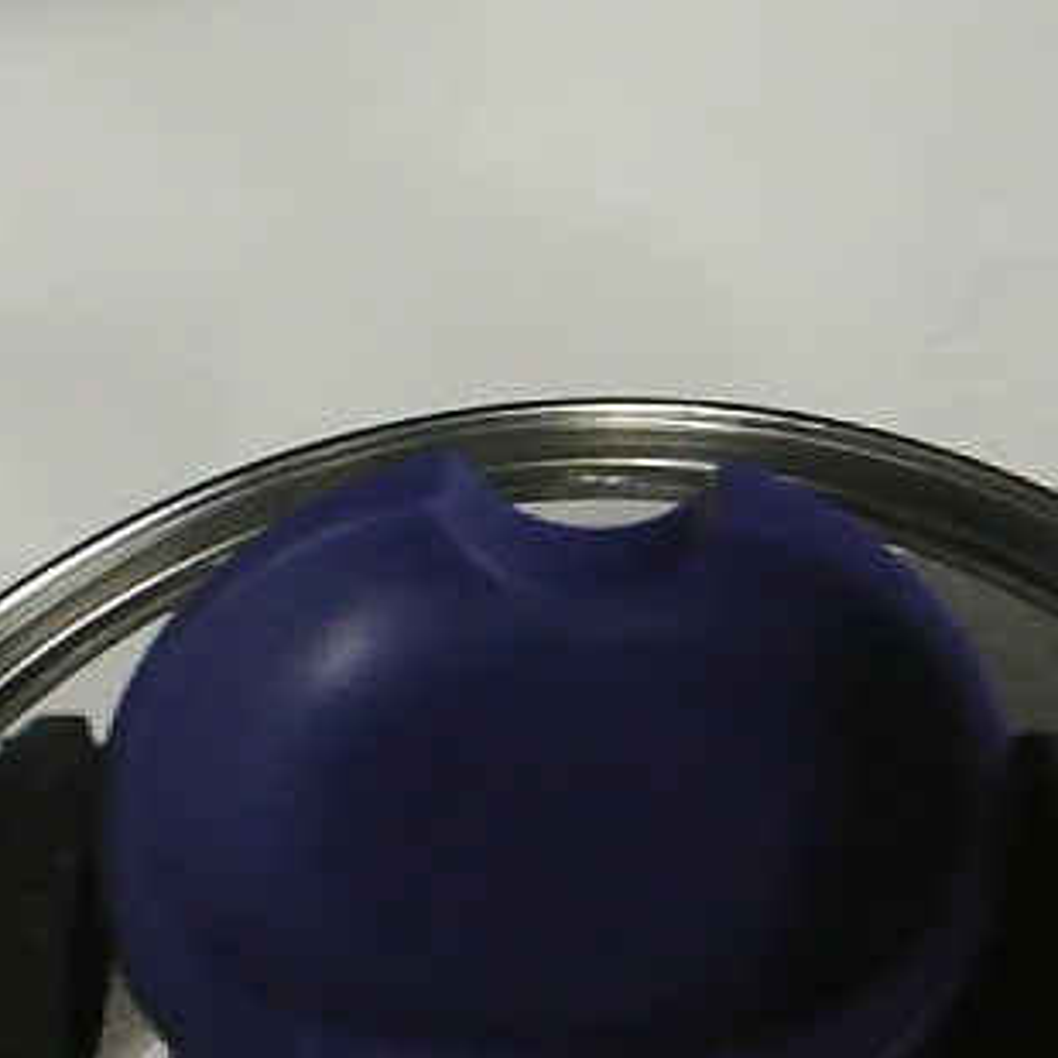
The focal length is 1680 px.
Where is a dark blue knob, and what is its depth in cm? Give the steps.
Pixel: (552, 854)
Opposite edges: (111, 810), (990, 841)
Size in pixels = √((990 − 111)² + (841 − 810)²) = 880 px
Actual size ≈ 5.5 cm
Distance from the camera = focal length × actual size / size in pixels = 1680 × 5.5 / 880 = 10.5 cm
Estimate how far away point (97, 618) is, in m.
0.189
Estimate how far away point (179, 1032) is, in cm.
10.1
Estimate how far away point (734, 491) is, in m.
0.132
